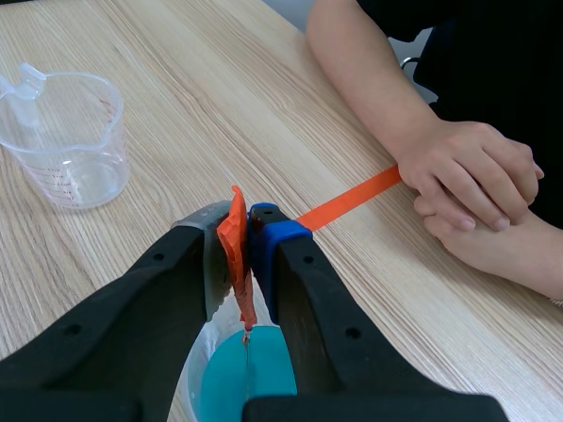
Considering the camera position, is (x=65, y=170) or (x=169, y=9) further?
(x=169, y=9)

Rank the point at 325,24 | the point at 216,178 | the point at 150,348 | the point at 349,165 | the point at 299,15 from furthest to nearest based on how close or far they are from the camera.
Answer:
the point at 299,15 → the point at 325,24 → the point at 349,165 → the point at 216,178 → the point at 150,348

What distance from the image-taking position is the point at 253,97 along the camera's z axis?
0.45 m

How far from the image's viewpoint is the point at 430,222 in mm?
333

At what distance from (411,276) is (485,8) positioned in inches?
12.91

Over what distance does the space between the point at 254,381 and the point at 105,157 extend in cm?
19.5

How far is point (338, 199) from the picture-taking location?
0.37 metres

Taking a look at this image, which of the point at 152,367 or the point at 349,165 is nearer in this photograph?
the point at 152,367

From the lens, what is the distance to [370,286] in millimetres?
317

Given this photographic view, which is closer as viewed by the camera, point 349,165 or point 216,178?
point 216,178

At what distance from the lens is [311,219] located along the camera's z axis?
351 millimetres

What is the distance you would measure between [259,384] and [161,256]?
0.603 feet

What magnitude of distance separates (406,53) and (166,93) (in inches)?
20.58

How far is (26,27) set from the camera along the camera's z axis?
0.47 metres

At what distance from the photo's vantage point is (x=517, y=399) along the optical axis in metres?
0.28

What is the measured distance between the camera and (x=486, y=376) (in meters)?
0.28

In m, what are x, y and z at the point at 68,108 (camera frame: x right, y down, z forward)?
(-0.186, -0.089, 0.317)

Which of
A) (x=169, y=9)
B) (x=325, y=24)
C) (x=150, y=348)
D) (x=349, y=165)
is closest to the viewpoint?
(x=150, y=348)

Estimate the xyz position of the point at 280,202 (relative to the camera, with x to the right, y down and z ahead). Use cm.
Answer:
(-0.1, -0.8, 35.8)

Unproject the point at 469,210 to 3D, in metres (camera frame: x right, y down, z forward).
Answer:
(0.152, 0.000, 0.297)

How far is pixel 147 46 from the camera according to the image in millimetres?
484

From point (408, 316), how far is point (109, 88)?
0.31 meters

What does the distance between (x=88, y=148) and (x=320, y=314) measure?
9.64 inches
